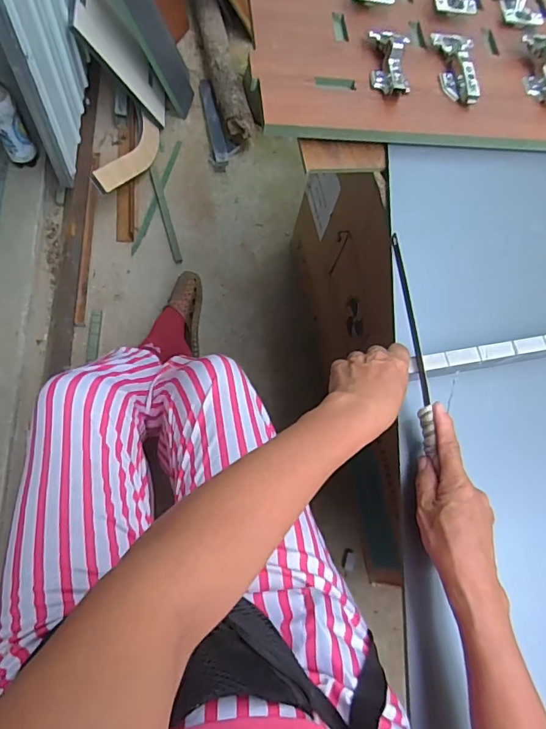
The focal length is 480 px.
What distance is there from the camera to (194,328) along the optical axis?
3.335 ft

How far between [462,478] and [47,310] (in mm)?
1000

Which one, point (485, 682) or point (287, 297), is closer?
point (485, 682)

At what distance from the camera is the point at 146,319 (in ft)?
3.657

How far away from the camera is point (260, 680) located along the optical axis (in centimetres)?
33.8

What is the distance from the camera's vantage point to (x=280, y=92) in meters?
0.582

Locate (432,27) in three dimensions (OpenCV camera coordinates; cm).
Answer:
(22.7, -48.0, 68.5)

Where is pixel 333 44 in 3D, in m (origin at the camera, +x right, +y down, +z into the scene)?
(0.080, -0.427, 0.642)

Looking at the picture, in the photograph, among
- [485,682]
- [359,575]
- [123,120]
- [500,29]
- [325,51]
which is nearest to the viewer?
[485,682]

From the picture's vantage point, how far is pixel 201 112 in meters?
1.407

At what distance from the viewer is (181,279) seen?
105.7cm

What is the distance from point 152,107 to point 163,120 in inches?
1.75

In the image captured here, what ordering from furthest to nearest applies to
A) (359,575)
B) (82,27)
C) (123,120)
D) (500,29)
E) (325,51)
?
(123,120)
(82,27)
(359,575)
(500,29)
(325,51)

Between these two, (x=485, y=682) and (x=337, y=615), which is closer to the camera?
(x=485, y=682)

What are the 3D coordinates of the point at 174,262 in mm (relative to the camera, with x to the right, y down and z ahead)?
(-244, -251, 1187)

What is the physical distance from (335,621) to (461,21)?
0.796 m

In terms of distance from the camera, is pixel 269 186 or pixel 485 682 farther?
pixel 269 186

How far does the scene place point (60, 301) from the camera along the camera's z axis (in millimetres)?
1102

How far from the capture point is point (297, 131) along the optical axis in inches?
22.88

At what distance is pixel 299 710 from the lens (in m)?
0.337

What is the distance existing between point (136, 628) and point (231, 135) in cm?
136.2

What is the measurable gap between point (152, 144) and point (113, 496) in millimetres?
1103

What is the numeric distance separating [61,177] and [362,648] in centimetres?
112.5
